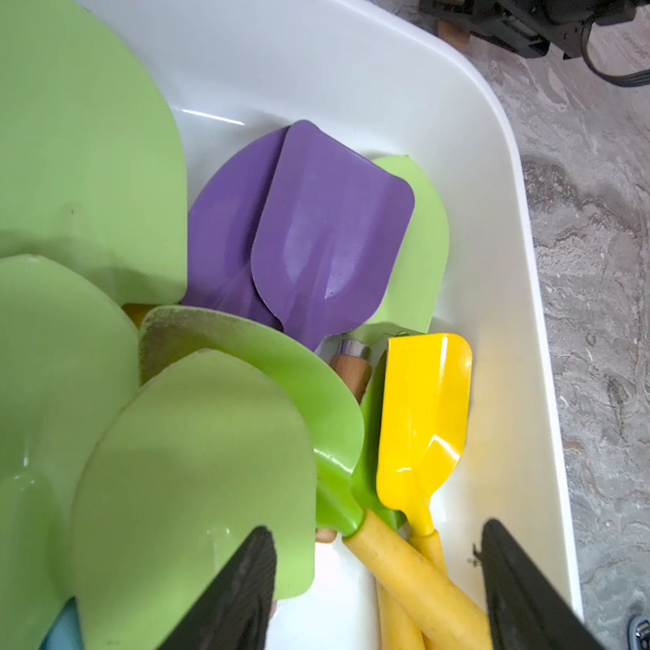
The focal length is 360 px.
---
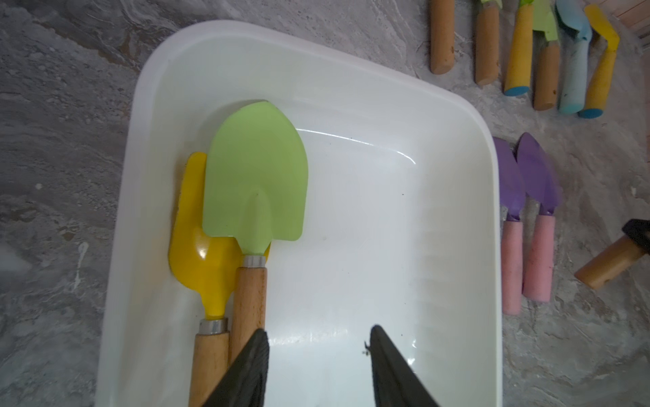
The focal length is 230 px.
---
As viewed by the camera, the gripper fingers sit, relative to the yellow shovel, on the right.
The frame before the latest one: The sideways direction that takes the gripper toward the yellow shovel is right.
